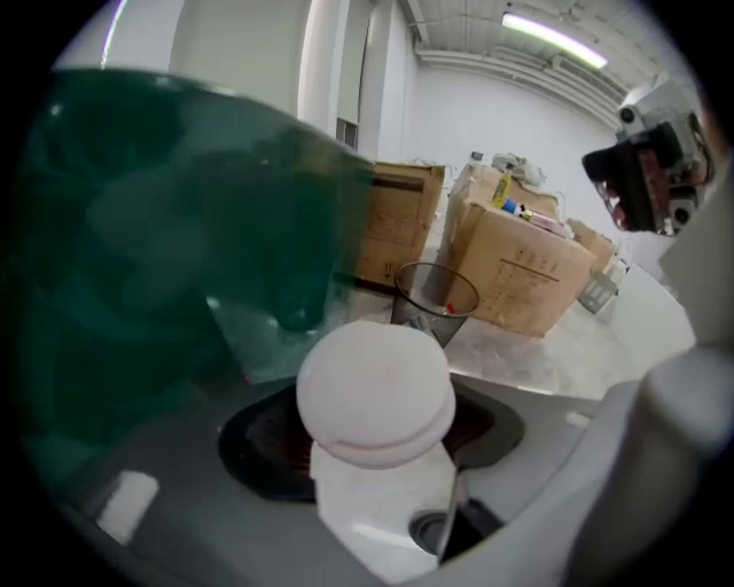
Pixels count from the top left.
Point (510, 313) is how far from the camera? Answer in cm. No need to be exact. 60 cm.
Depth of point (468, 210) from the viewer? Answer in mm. 582 mm.
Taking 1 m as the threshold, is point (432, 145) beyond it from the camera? Yes.
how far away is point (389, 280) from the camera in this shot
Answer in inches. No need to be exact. 28 in.
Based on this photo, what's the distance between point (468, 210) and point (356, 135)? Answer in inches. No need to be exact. 59 in.
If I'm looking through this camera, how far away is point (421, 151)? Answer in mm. 2121 mm.
